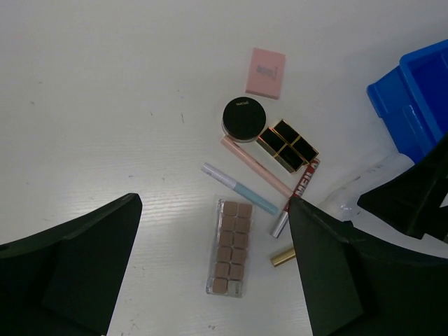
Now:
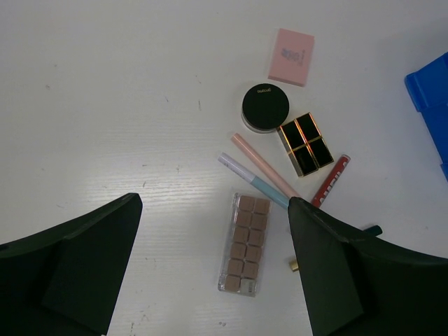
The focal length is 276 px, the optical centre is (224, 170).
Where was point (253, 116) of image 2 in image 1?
[233, 127]
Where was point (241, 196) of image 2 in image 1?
[225, 201]
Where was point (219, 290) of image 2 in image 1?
[207, 293]
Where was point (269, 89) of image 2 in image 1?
[247, 102]
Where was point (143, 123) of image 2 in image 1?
[129, 136]
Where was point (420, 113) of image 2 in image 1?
[381, 119]
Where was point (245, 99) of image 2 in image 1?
[225, 111]
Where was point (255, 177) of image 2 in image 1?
[237, 183]
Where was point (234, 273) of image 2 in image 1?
[221, 276]
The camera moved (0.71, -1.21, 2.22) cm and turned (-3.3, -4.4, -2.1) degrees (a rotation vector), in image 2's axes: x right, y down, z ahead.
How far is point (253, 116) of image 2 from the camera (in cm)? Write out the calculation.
Same point in image 1: (233, 127)
Lens distortion: small
Without the rotation = (233, 127) rotated by (3.3, 4.4, 2.1) degrees = (256, 111)
Shift in y = 111 - 116 = -5 px, too small to triangulate
Depth by eye ≈ 35.9 cm
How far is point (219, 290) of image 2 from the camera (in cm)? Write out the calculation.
Same point in image 1: (207, 293)
Lens distortion: small
Without the rotation = (207, 293) rotated by (3.3, 4.4, 2.1) degrees = (224, 274)
Shift in y = 274 - 290 = -16 px
Pixels from centre = 274 - 170 = 104 px
Depth = (focal length · move down - pixels from centre · move ahead) / shift = (276 · (-1.21) - 104 · 2.22) / (-16) = (-333.96 - 230.88) / (-16) = -564.84 / (-16) = 35.3 cm
